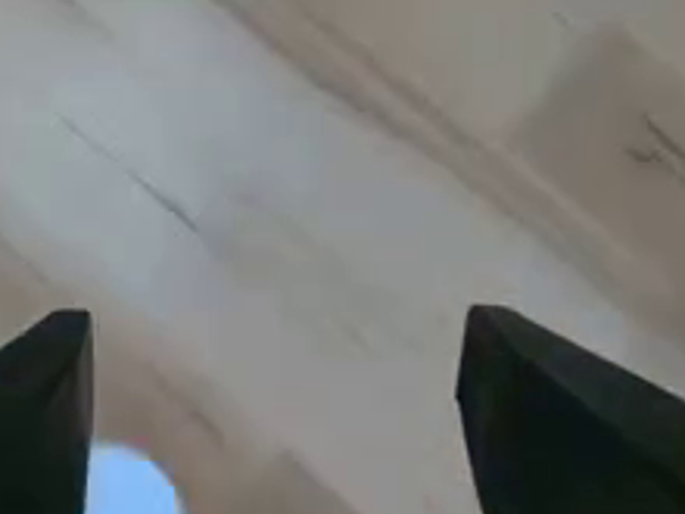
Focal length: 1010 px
What's the z-distance of the point at (160, 147) from the camera in m?
0.231
depth from camera for the point at (446, 344)
Give it in m.
0.238
how far is the point at (160, 147) from the point at (51, 135) in real life
Give it in m.
0.026
What is the Euclidean distance between the point at (135, 306) and the point at (446, 344) in m?
0.072
distance camera the point at (306, 272)
Give it in m.
0.234
What distance separates the point at (51, 135) from the camera in m?
0.226
